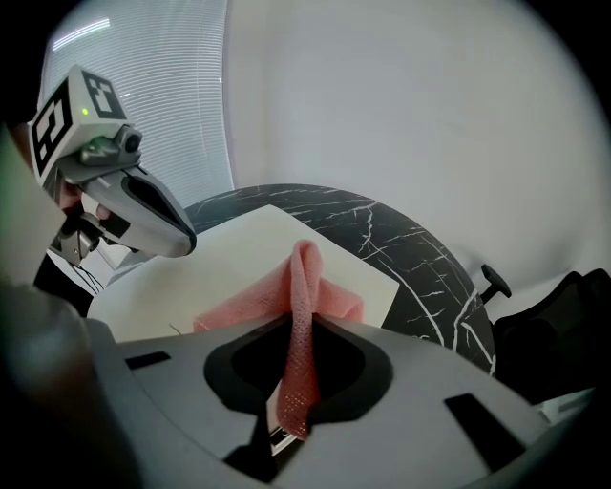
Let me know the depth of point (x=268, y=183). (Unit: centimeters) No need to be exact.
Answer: It's roughly 119 centimeters from the lens.
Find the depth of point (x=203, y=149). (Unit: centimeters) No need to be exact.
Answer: Roughly 74 centimeters from the viewpoint.
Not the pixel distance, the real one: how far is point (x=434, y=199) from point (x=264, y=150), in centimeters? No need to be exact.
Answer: Estimated: 118 centimeters.
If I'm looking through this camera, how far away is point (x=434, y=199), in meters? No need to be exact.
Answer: Approximately 0.48 meters.
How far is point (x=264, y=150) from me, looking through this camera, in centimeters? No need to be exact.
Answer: Roughly 102 centimeters.
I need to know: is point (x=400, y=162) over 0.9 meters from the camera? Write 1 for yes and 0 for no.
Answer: 0
